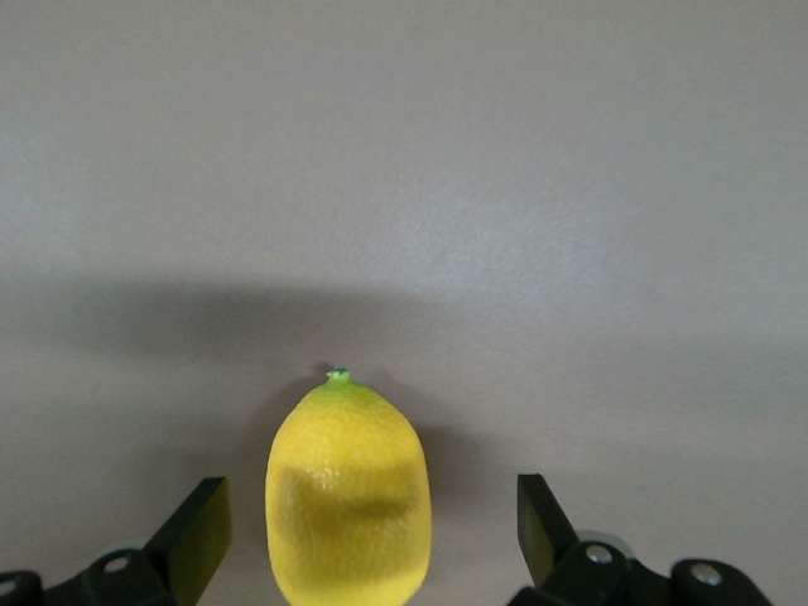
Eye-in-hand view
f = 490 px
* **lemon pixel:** [347, 493]
